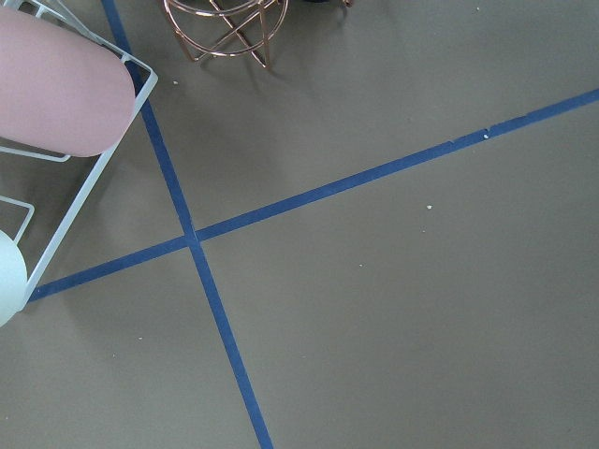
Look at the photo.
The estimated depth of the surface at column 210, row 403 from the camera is 368 millimeters.
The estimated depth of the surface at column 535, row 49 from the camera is 379 millimeters.
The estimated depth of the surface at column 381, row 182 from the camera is 374 millimeters.
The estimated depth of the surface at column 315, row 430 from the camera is 372 millimeters.
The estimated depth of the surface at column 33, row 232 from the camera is 361 millimeters.
